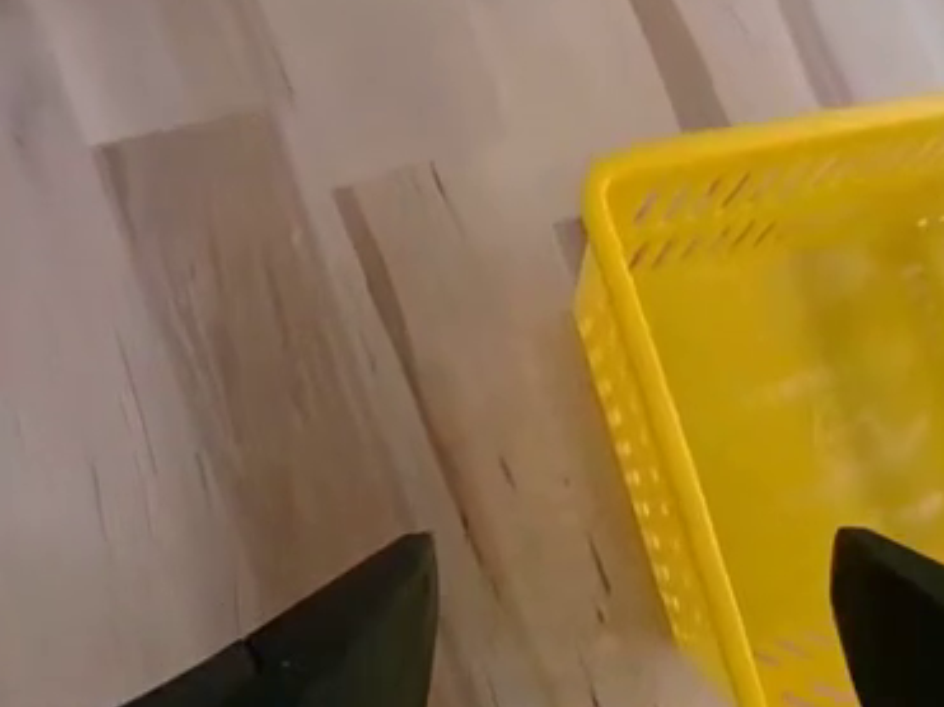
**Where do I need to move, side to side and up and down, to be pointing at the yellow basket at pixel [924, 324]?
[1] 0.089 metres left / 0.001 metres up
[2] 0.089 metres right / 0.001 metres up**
2

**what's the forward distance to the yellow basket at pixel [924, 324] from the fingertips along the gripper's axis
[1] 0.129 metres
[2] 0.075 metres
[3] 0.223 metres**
1

